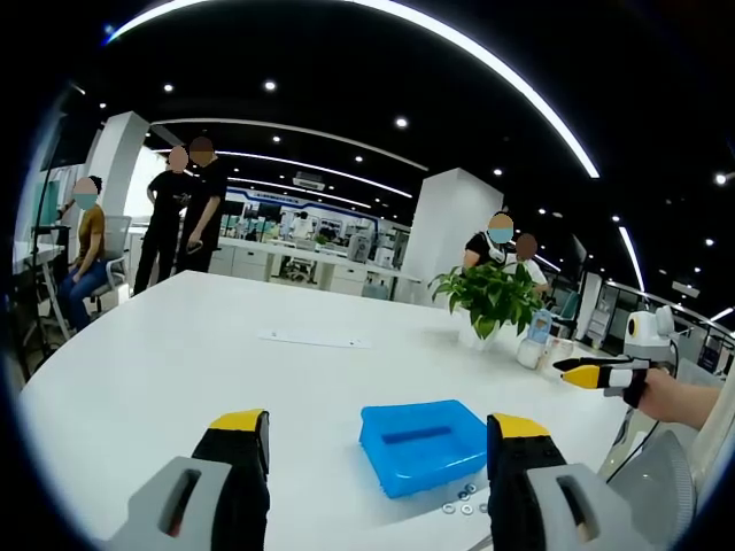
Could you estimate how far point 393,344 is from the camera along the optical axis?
67.7cm

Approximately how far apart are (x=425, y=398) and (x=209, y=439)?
42.0 cm

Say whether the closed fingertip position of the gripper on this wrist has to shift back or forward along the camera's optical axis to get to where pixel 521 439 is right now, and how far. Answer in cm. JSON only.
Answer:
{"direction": "back", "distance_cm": 3.9}

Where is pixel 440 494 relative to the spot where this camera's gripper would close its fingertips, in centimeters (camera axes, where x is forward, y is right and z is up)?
(9.5, 6.7, -17.5)

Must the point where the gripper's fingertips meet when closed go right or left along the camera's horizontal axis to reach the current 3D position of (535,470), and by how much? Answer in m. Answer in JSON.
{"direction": "right", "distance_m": 0.050}

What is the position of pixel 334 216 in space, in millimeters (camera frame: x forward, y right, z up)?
(5119, -1029, 1806)

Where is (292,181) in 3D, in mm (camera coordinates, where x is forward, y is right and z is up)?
(4917, -2067, 2692)

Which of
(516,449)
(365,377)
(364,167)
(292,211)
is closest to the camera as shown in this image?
(516,449)

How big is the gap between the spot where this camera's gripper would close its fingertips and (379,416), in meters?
0.201

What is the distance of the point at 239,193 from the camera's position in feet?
15.376

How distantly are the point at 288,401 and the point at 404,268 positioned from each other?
11.084 ft

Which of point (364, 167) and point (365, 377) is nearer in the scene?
point (365, 377)

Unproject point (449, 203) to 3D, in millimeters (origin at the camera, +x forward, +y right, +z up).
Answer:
(2833, 872, 1191)

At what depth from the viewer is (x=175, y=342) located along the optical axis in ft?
1.130

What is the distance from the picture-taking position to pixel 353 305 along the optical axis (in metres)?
0.984

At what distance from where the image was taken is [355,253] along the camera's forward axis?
11.078ft

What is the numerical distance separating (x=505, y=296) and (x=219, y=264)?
2.567 metres

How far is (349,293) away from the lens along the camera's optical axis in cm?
280.8

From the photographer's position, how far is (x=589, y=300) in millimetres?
3872

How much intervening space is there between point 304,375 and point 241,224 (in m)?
5.209

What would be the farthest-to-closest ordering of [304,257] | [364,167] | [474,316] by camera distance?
[364,167], [304,257], [474,316]

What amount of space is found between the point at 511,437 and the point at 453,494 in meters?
0.223

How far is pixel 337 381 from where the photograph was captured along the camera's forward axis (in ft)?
1.385

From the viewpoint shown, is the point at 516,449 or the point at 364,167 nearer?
the point at 516,449

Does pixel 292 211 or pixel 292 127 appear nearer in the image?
pixel 292 127

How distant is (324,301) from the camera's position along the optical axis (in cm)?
95.4

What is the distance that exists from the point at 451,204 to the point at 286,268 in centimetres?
335.1
